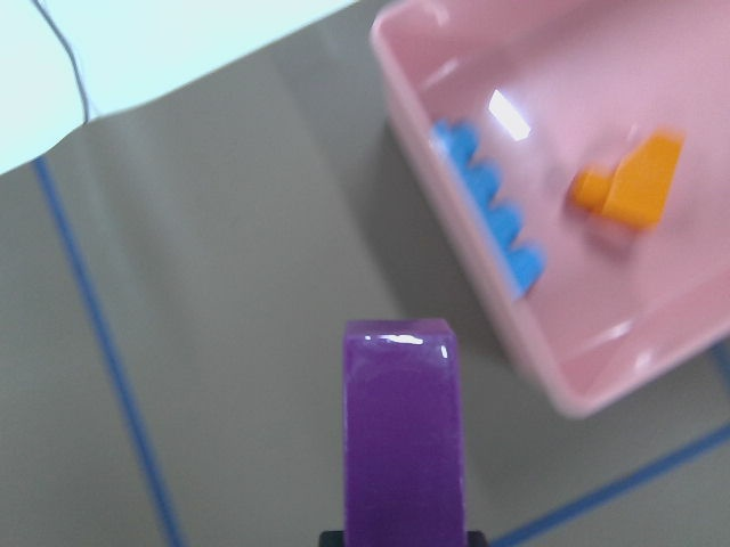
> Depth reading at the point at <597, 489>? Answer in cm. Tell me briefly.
It's roughly 36.9 cm from the lens.
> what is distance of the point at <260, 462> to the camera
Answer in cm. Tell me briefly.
It's about 38.0 cm away.
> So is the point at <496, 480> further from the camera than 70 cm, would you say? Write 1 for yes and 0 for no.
0
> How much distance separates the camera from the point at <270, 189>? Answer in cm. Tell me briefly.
The camera is 40.4 cm from the point at <270, 189>.
